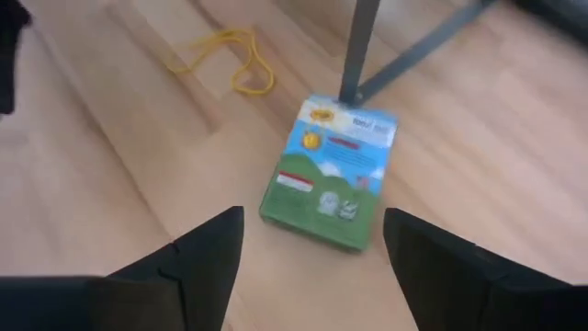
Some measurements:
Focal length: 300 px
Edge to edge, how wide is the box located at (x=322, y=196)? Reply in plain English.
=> I'd say 7.1 centimeters.
